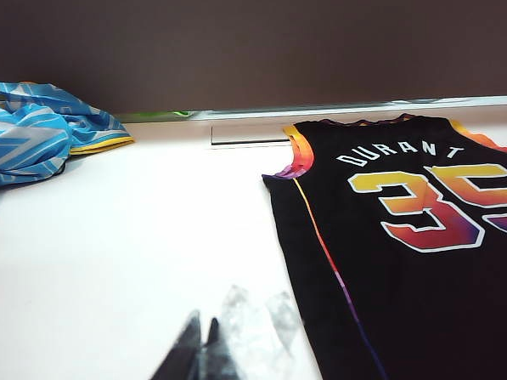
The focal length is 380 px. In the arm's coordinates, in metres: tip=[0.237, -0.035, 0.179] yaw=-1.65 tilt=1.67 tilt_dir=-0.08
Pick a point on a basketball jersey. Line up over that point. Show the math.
Basketball jersey: at (391, 207)
Where the gripper would land: below the picture
Gap right in the picture ≈ 0.173 m
Gap up in the picture ≈ 0.327 m
Picture right, in the arm's axes = (cos(yaw), sin(yaw)) = (cos(-1.65), sin(-1.65)) = (-0.079, -0.997)
Picture up, in the arm's axes = (-sin(yaw), cos(yaw)) = (0.997, -0.079)
Move = gap right · picture right + gap up · picture up = 0.173 · (-0.079, -0.997) + 0.327 · (0.997, -0.079) = (0.312, -0.198) m
Target = tip + move = (0.237, -0.035) + (0.312, -0.198) = (0.549, -0.233) m
Distance to move = √(0.312² + (-0.198)²) = 0.370 m
Lined up before the move (within 0.02 m)? 0.370 ≥ 0.02, so no
